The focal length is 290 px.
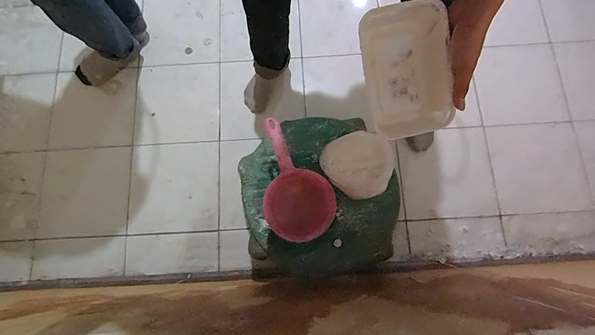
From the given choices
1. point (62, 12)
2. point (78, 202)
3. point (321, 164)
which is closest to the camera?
point (321, 164)

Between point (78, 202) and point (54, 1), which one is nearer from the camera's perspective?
point (54, 1)

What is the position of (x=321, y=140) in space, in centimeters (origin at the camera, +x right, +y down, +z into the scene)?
(5.9, -6.5, 70.6)

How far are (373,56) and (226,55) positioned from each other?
78.0cm

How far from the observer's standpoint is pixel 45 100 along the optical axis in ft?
3.448

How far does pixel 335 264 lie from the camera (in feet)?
2.167

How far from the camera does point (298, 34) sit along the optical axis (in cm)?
106.8

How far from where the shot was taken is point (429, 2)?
1.225 feet

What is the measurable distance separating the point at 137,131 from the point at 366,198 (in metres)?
0.830

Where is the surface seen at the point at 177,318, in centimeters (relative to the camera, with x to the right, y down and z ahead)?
(-20.3, 25.7, 48.7)

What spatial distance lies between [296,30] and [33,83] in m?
0.988

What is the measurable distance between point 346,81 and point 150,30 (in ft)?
2.487

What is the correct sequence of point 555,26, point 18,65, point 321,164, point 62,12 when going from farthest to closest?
point 555,26, point 18,65, point 62,12, point 321,164

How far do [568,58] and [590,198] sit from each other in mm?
636

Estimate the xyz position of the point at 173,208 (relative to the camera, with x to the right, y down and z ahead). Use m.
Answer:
(-0.403, 0.132, 0.936)

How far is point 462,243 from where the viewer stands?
34.98 inches

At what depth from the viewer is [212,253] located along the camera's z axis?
911 millimetres

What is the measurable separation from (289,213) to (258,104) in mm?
559

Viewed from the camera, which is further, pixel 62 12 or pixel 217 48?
pixel 217 48

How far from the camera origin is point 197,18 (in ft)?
3.597

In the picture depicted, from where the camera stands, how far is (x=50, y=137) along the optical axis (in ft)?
3.367

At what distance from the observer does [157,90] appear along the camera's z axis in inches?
41.06

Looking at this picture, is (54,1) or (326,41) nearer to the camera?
(54,1)
